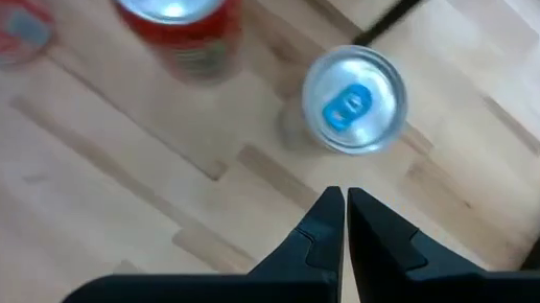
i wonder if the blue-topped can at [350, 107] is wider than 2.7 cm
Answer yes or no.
Yes.

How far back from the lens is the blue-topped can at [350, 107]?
0.162 m.

